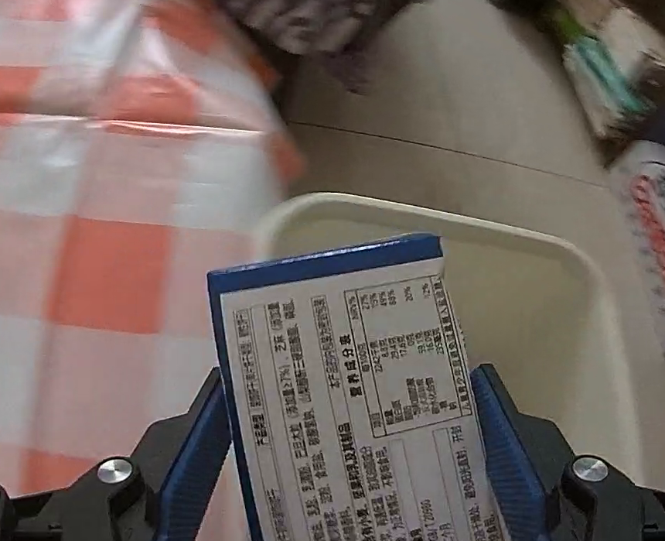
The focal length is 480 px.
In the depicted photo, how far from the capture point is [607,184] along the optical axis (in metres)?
0.791

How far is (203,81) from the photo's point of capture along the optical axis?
0.286m

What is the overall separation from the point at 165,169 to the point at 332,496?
20.0 centimetres

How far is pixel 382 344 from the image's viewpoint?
0.105 metres

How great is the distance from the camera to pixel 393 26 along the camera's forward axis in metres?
0.857

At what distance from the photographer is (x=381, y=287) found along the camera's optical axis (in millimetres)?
110

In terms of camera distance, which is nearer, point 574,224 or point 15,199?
point 15,199

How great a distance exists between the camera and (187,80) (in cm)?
28.0

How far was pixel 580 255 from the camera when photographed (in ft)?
0.938

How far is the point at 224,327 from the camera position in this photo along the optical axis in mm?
106

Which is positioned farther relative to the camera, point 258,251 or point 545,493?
point 258,251

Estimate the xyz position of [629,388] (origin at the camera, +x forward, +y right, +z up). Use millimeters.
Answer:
(247, 182, -75)

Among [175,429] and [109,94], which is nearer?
[175,429]

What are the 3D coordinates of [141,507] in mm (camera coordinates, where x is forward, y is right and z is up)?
(69, -33, -40)

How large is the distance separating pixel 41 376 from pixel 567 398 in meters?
0.314

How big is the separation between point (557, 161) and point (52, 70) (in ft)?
2.609

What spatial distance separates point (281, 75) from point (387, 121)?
0.852ft

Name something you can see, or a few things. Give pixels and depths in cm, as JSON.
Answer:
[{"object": "blue-edged box", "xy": [363, 443], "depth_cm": 9.8}]
